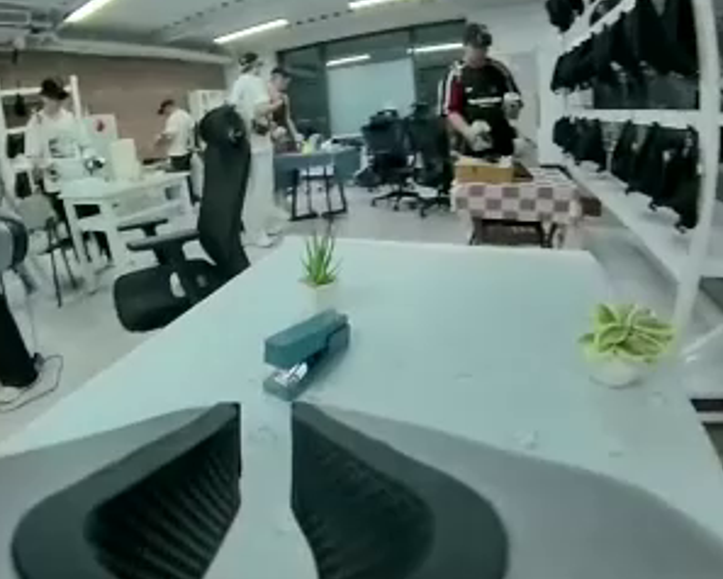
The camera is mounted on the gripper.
How far off is the surface at <527, 171> from the surface at <385, 205> (m)? Digits only.

2.43

How far off is the surface at <264, 188> from the surface at <575, 448> (m)? Digits only.

3.14

How far off is the surface at <422, 120> from the surface at <13, 52> (m)? Digits only.

4.52

